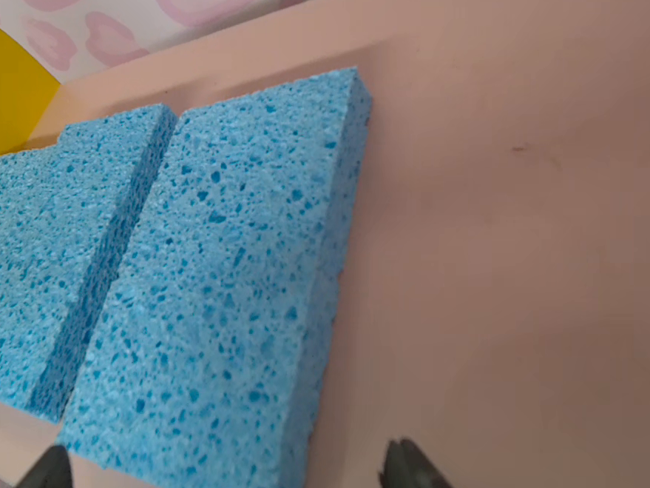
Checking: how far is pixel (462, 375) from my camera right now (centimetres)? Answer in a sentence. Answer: The distance between the lens and pixel (462, 375) is 11.5 cm.
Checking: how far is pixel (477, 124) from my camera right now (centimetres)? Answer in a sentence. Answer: The distance between the lens and pixel (477, 124) is 14.3 cm.
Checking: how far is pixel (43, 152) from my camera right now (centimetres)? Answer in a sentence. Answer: The distance between the lens and pixel (43, 152) is 22.8 cm.
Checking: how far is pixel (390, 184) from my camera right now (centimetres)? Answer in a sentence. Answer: The distance between the lens and pixel (390, 184) is 14.6 cm.
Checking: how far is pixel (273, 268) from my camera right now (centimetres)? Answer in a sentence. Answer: The distance between the lens and pixel (273, 268) is 13.0 cm.
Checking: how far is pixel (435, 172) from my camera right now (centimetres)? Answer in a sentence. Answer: The distance between the lens and pixel (435, 172) is 14.1 cm.
